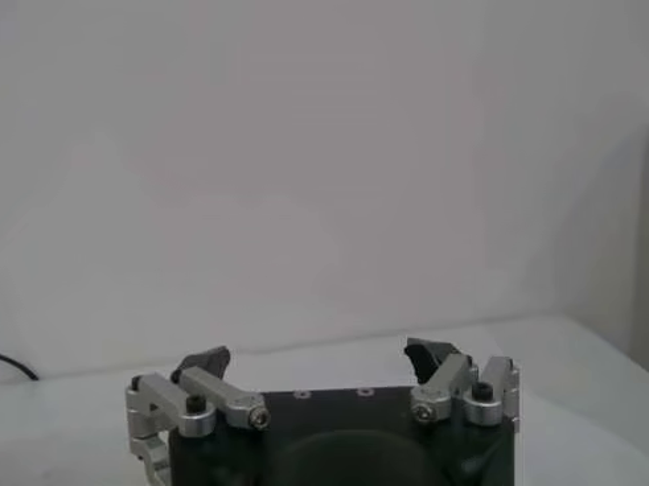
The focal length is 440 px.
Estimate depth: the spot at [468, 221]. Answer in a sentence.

The spot at [468, 221] has a depth from the camera of 53.9 centimeters.

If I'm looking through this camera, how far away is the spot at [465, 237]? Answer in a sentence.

The spot at [465, 237] appears at a camera distance of 54.4 centimeters.

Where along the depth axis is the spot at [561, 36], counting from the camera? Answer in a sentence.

The distance between the lens and the spot at [561, 36] is 49.0 centimeters.

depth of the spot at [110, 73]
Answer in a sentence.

The spot at [110, 73] has a depth from the camera of 49.9 centimeters.

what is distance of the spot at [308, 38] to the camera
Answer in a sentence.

From the lens, the spot at [308, 38] is about 48.8 centimeters away.

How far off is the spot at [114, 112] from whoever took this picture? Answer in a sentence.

In this image, the depth of the spot at [114, 112] is roughly 50.9 centimeters.

